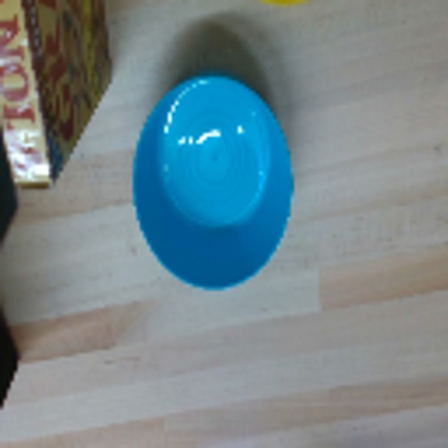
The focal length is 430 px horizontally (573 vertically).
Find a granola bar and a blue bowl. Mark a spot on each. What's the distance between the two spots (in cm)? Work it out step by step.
Granola bar: pixel (50, 85), depth: about 22.9 cm
Blue bowl: pixel (211, 183), depth: about 35.3 cm
Difference in the image plane: about 8.6 cm
Depth difference = 35.3 - 22.9 = 12.4 cm
Total distance = sqrt(difference in the image plane^2 + depth difference^2) = sqrt(8.6^2 + 12.4^2) = 15.1 cm
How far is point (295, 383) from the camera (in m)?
0.423
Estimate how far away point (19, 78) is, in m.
0.212
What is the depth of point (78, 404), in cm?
42.7
